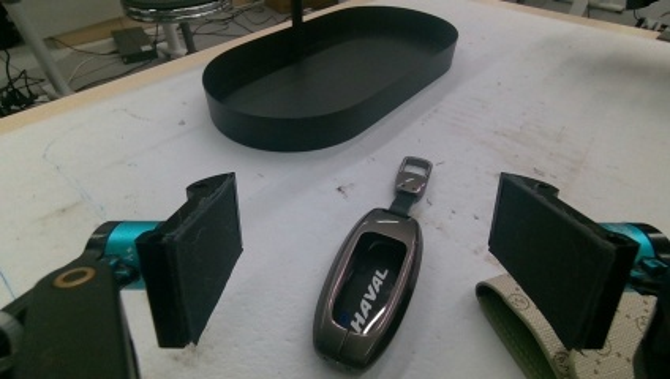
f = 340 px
Prompt: Is the car key fob located at x=368, y=297 nearer the camera than the black oval tray located at x=332, y=75, or is it the reverse?
Response: The car key fob

Prompt: Is the spot at pixel x=498, y=35 nearer the camera than the spot at pixel x=294, y=256, or is it the reverse?
Response: The spot at pixel x=294, y=256

Prompt: Is the spot at pixel x=24, y=218 nearer the camera than the spot at pixel x=120, y=26, or is it the reverse?
Response: The spot at pixel x=24, y=218

